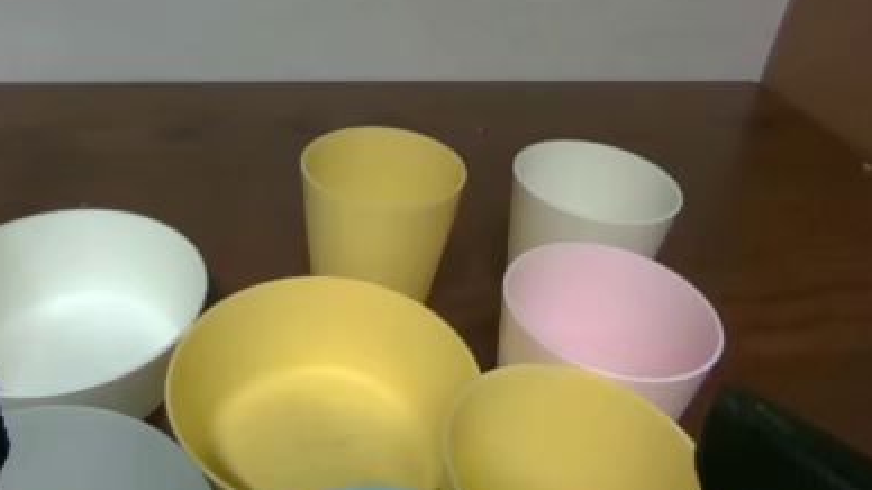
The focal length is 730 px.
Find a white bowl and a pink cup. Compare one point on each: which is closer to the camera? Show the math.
White bowl: at (59, 304), depth ≈ 35.6 cm
Pink cup: at (607, 315), depth ≈ 30.7 cm
Comparison: 30.7 < 35.6
Closer: pink cup
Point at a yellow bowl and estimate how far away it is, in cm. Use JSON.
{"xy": [318, 376], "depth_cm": 33.3}
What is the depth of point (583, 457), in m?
0.239
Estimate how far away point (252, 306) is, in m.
0.314
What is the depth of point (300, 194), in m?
0.475
